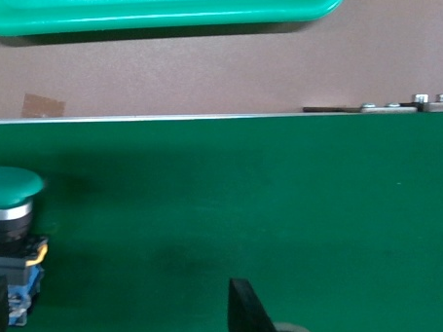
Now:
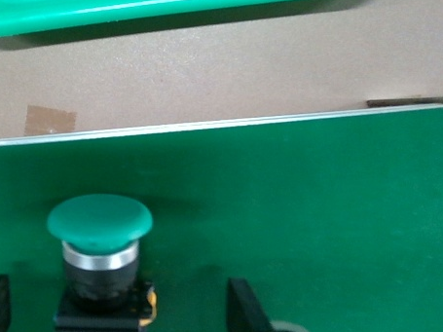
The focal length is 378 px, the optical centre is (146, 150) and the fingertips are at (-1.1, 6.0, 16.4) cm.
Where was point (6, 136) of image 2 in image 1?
[4, 118]
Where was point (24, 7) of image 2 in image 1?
[28, 12]
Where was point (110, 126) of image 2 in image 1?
[92, 114]
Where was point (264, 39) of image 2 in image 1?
[223, 52]
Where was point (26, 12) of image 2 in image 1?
[29, 17]
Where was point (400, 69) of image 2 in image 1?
[331, 84]
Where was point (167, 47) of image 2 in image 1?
[144, 53]
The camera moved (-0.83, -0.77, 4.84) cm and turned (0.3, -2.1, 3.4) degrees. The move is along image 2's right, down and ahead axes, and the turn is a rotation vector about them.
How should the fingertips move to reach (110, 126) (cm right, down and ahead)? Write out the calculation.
Same point in image 1: (92, 114)
Lens distortion: small
Without the rotation = (92, 114) rotated by (-0.3, 2.1, -3.4) degrees = (104, 119)
Parallax in y = 119 - 126 = -7 px, too small to triangulate
Depth by eye ≈ 22.6 cm
Right of the camera = (x - centre x) × depth / focal length = (110 - 146) × 22.6 / 378 = -2.2 cm
Down from the camera = (y - centre y) × depth / focal length = (126 - 150) × 22.6 / 378 = -1.4 cm
From the fingertips = (right, down, depth) - fingertips = (-2.2, -1.4, 22.6) - (-1.1, 6.0, 16.4) = (-1.1, -7.4, 6.2) cm
Between the fingers? no
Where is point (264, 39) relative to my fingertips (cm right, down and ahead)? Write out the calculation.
Same point in image 1: (223, 52)
Lens distortion: small
Without the rotation = (223, 52) rotated by (-0.3, 2.1, -3.4) degrees = (231, 49)
Parallax in x = 231 - 264 = -33 px
Pixels from centre = 231 - 146 = 85 px
Depth = (focal length × move right - pixels from centre × move ahead) / parallax = (378 × (-0.83) - 85 × 4.84) / (-33) = (-313.74 - 411.4) / (-33) = -725.14 / (-33) = 22.0 cm
Right of the camera = (x - centre x) × depth / focal length = (264 - 146) × 22.0 / 378 = 6.9 cm
Down from the camera = (y - centre y) × depth / focal length = (39 - 150) × 22.0 / 378 = -6.5 cm
From the fingertips = (right, down, depth) - fingertips = (6.9, -6.5, 22.0) - (-1.1, 6.0, 16.4) = (8.0, -12.5, 5.6) cm
Between the fingers? no
